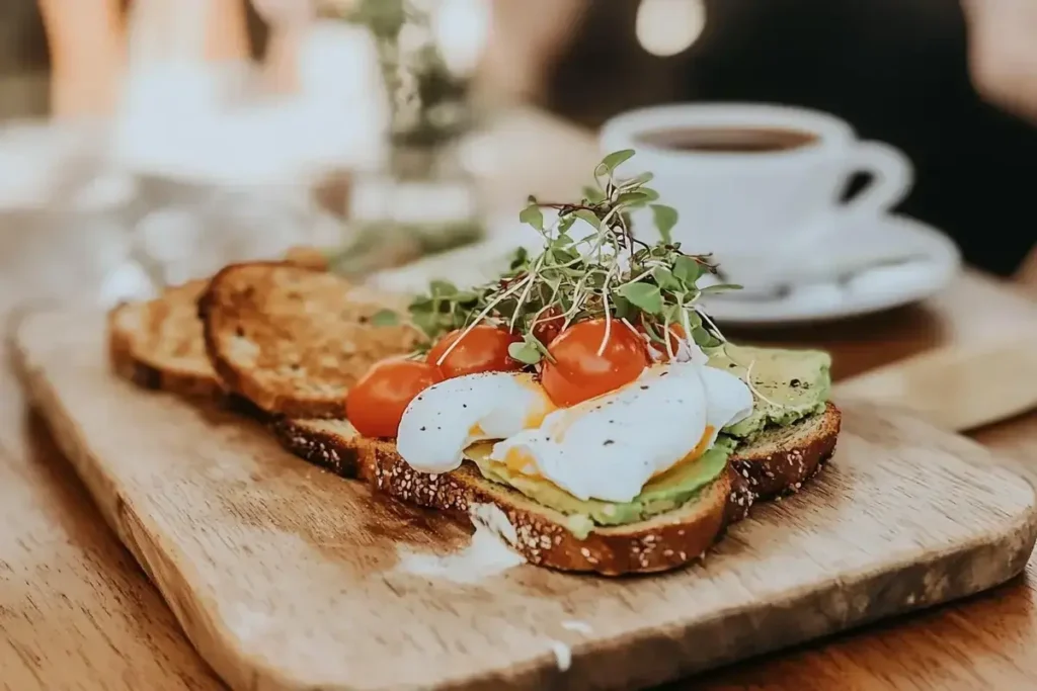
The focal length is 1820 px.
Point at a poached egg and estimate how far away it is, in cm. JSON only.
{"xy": [580, 430], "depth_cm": 48.1}
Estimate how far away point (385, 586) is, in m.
0.47
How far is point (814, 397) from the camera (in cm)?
54.2
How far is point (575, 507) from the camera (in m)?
0.48
